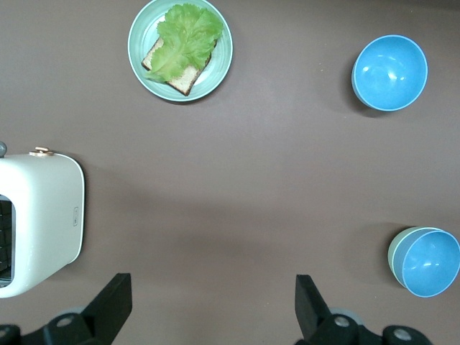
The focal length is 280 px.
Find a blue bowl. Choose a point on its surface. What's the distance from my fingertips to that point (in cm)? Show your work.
Where the fingertips would meet: pixel (214, 280), depth ≈ 16.4 cm
Blue bowl: pixel (390, 68), depth ≈ 54.3 cm
Forward = object depth - fingertip depth = 54.3 - 16.4 = 37.9 cm
Right of the fingertips ≈ 32.2 cm
Down from the fingertips ≈ -27.3 cm
Total distance = sqrt(forward^2 + right^2 + down^2) = sqrt(37.9^2 + 32.2^2 + (-27.3)^2) = 56.7 cm
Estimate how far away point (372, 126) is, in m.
0.565
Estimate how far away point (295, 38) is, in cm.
54.7
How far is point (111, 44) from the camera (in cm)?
54.9
